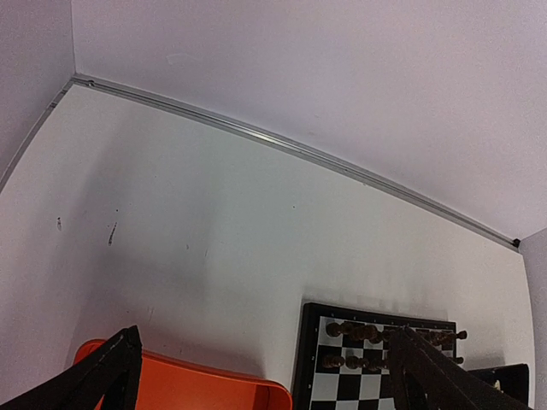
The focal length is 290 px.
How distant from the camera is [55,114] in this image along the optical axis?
307 mm

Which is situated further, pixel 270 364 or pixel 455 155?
pixel 455 155

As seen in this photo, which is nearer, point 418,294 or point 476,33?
point 476,33

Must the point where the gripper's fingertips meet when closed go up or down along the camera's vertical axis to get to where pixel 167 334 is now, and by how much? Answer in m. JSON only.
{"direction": "down", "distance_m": 0.078}

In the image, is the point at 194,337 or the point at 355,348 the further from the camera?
the point at 355,348

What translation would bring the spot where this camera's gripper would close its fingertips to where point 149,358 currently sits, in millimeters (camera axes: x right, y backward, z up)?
(-90, -98, -70)

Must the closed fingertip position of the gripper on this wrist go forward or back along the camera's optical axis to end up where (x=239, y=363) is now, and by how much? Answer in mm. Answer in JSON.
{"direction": "forward", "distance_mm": 170}

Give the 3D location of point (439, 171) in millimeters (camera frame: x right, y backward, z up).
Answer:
(317, -463, 53)

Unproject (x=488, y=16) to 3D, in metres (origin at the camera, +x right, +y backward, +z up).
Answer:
(0.258, -0.220, 0.213)

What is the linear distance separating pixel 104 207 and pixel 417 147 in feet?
1.49

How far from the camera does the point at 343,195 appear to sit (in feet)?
1.38

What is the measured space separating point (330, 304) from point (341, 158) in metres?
0.25

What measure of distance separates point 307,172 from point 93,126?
0.983ft

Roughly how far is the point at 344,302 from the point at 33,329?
35.0 centimetres

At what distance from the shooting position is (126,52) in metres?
0.33

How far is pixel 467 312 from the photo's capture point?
41.5cm

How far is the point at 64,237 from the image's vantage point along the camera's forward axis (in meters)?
0.25

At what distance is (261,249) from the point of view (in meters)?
0.33

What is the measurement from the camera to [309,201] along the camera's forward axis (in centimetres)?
39.1

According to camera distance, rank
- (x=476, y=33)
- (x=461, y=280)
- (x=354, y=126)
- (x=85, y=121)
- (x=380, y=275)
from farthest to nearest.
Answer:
(x=461, y=280) → (x=354, y=126) → (x=380, y=275) → (x=85, y=121) → (x=476, y=33)

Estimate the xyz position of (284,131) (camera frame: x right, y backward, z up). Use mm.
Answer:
(29, -439, 107)

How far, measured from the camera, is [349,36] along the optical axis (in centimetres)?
29.1

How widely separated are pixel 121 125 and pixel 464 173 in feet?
1.88

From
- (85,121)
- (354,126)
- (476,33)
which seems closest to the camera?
(476,33)

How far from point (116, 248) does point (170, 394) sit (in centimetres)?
15.6

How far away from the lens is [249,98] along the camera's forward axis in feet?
1.29

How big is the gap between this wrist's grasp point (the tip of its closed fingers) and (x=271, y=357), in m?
0.22
